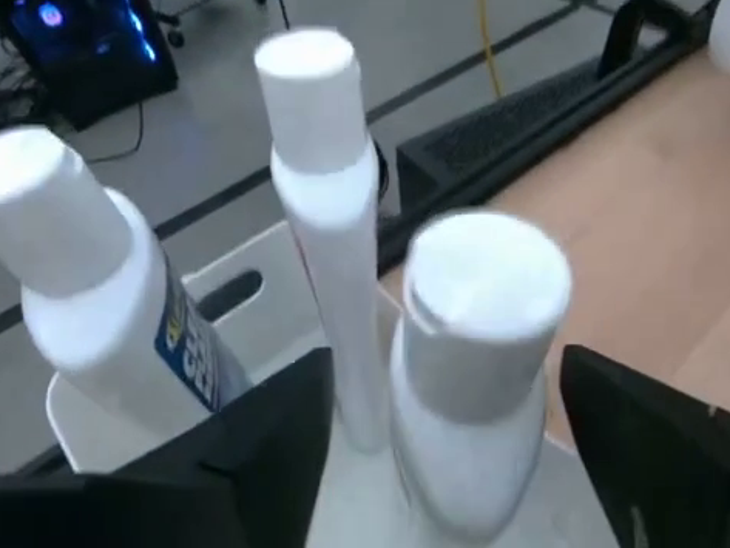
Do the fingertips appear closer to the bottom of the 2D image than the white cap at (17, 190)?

Yes.

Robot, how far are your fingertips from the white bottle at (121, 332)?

About 7.4 centimetres.

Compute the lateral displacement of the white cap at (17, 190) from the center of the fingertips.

8.5 centimetres left.

